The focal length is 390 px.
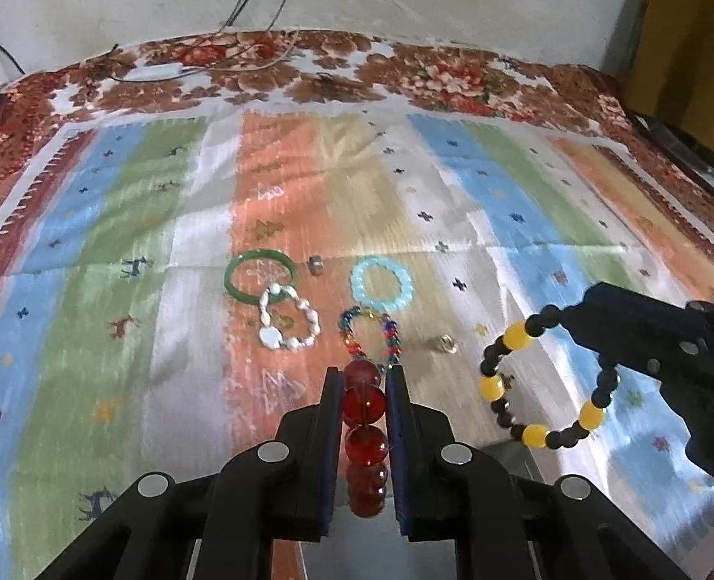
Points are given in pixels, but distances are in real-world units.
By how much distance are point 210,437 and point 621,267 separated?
547mm

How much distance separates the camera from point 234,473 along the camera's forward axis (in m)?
0.07

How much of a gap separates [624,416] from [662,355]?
10.89 inches

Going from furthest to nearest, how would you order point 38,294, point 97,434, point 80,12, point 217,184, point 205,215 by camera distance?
point 80,12 → point 217,184 → point 205,215 → point 38,294 → point 97,434

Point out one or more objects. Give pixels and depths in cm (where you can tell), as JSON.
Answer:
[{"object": "striped bedspread", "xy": [103, 260], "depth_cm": 36.0}, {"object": "red bead bracelet", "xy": [364, 433]}]

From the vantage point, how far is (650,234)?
1.813ft

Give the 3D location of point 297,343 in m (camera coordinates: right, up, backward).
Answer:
(-0.049, -0.045, -0.321)

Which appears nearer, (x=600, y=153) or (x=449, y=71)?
(x=600, y=153)

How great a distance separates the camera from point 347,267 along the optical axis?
399 millimetres

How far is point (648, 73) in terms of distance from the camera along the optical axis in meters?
0.81

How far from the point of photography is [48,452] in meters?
0.21

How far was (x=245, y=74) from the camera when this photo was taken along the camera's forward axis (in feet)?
2.50

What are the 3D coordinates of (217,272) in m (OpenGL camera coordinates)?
(-0.139, 0.018, -0.373)

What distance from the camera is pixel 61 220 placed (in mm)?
398

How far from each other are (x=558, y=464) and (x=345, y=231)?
1.055ft

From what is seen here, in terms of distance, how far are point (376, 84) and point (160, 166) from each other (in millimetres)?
532

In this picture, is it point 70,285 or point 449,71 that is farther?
point 449,71

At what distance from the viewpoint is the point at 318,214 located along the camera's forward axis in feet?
1.50
